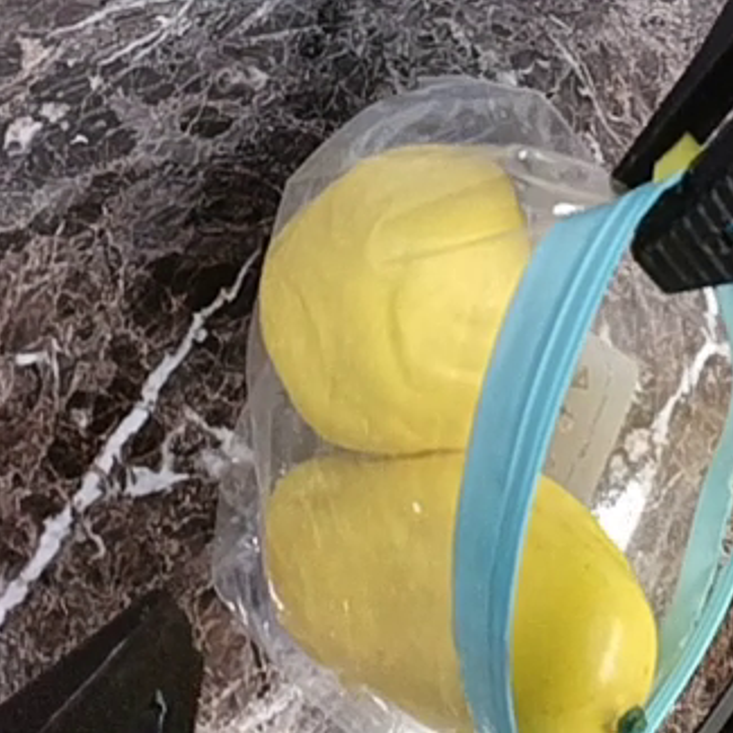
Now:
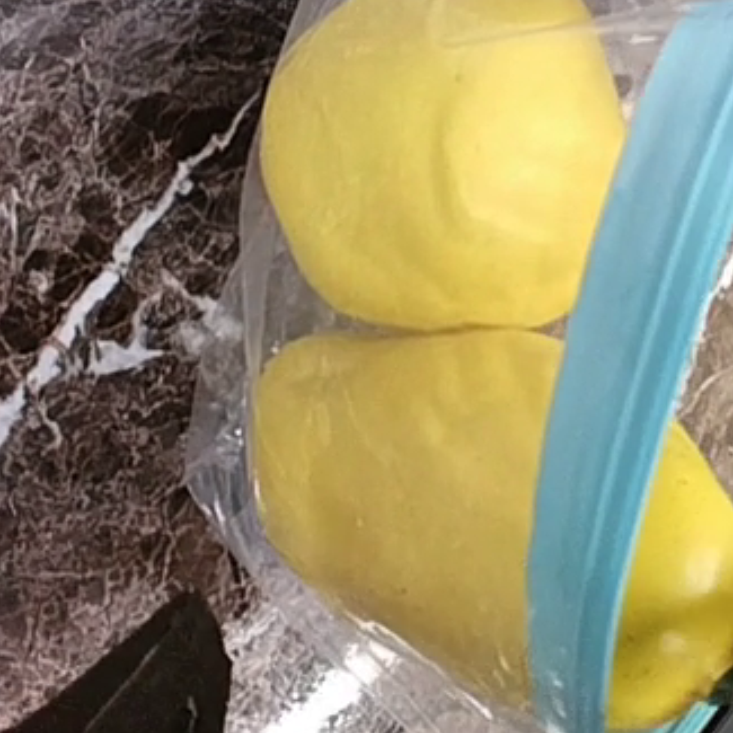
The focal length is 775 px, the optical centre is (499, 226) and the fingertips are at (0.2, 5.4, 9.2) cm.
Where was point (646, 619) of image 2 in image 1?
[559, 667]
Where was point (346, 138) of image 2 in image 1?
[322, 313]
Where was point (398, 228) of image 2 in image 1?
[367, 380]
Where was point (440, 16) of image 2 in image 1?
[390, 216]
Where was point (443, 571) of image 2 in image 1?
[411, 640]
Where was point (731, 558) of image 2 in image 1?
[639, 624]
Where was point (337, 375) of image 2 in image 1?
[329, 495]
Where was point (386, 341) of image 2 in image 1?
[367, 464]
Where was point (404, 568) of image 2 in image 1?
[382, 640]
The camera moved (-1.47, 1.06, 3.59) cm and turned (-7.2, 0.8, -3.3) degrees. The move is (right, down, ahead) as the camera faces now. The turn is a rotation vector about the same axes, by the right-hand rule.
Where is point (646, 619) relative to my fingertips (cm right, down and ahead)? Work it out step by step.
Same point in image 1: (559, 667)
Lens distortion: too large to triangulate
Depth by eye: about 9.7 cm
Right of the camera: about 2.0 cm
Down from the camera: about 5.4 cm
From the fingertips = (right, down, depth) - fingertips = (2.0, 5.4, 9.7) - (0.2, 5.4, 9.2) = (1.8, 0.0, 0.5) cm
If I closed now, would that point be between the fingertips? yes
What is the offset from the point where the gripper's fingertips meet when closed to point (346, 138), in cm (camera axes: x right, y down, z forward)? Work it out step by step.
Same point in image 1: (322, 313)
Lens distortion: small
Without the rotation = (322, 313) rotated by (7.2, -0.8, 3.3) degrees = (310, 205)
Disparity in y = 205 - 138 = 67 px
Pixels from centre = 205 - 226 = -21 px
Depth = (focal length * move down - pixels from centre * move ahead) / disparity = (775 * 1.06 - (-21) * 3.59) / 67 = (821.5 - (-75.39)) / 67 = 896.89 / 67 = 13.4 cm
Right of the camera = (x - centre x) * depth / focal length = (346 - 499) * 13.4 / 775 = -2.6 cm
Down from the camera = (y - centre y) * depth / focal length = (138 - 226) * 13.4 / 775 = -1.5 cm
From the fingertips = (right, down, depth) - fingertips = (-2.6, -1.5, 13.4) - (0.2, 5.4, 9.2) = (-2.8, -6.9, 4.2) cm
If I closed now, would that point be between the fingertips? no
